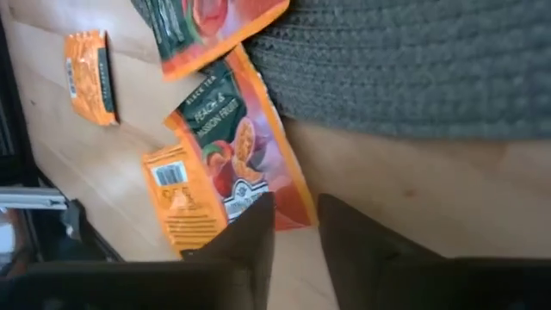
Is the spot at pixel (126, 220) less than 100mm away from where the picture was taken? Reply YES or NO.
NO
Estimate the camera's range to the orange sachet at (237, 159).
Estimated at 126mm.
The spot at pixel (385, 110) — depth?
Depth: 85mm.
The spot at pixel (107, 161) further away than the spot at pixel (95, 258)? Reply YES or NO.
NO
From the spot at pixel (108, 244), how far is the orange sachet at (237, 159)?
~232mm
How much is the distance from the spot at pixel (95, 258) to the spot at pixel (449, 149)?
I get 357mm.
